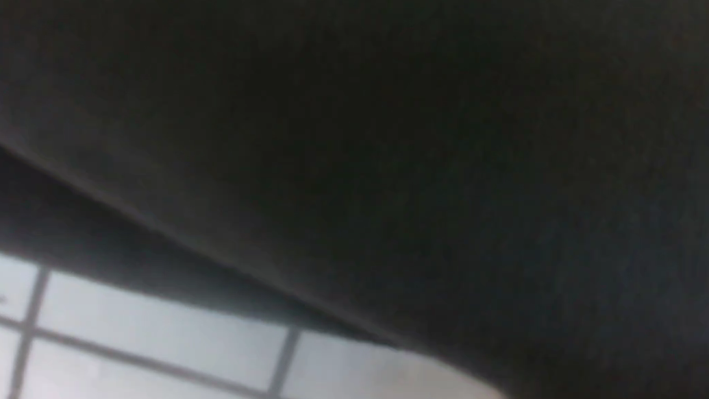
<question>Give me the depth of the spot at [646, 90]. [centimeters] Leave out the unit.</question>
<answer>10.2</answer>
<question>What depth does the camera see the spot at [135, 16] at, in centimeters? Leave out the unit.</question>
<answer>10.6</answer>
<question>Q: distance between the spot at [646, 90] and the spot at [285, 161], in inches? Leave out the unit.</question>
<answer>2.4</answer>
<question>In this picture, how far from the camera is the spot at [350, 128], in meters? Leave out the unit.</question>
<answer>0.106</answer>
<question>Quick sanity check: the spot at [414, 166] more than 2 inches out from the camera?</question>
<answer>Yes</answer>
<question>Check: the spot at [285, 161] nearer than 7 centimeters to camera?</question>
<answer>No</answer>
